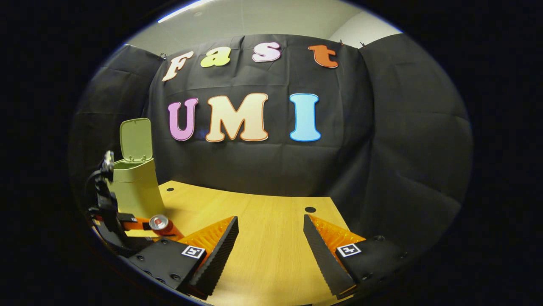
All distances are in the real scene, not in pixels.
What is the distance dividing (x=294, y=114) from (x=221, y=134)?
43.2 cm

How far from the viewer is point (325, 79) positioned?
66.0 centimetres

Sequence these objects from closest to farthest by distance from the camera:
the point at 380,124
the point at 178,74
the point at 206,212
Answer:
the point at 206,212, the point at 380,124, the point at 178,74

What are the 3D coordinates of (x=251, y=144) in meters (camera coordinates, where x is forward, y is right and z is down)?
(0.735, -0.112, -0.079)

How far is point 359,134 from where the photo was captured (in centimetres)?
67.7

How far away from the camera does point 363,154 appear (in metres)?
0.71

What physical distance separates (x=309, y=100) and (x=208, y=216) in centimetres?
84.5

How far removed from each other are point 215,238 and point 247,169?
2.210 feet

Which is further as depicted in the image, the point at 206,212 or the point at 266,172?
the point at 266,172

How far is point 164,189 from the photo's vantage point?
0.65 metres

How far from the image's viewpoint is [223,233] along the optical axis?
0.341 feet

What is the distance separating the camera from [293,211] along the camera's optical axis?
0.60 m

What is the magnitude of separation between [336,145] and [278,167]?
1.191 feet

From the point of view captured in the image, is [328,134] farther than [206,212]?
Yes

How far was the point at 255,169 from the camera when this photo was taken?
758 millimetres

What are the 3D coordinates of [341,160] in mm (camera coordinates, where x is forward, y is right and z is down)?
(719, 407, 21)

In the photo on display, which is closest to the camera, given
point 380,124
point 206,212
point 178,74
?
point 206,212

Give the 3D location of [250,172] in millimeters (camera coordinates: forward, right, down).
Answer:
(765, -127, 104)

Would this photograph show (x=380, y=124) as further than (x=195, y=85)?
No

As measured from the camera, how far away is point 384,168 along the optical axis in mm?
590

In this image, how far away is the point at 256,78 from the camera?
0.69m

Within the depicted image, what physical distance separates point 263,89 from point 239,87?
5.77 inches

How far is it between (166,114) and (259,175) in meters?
0.87
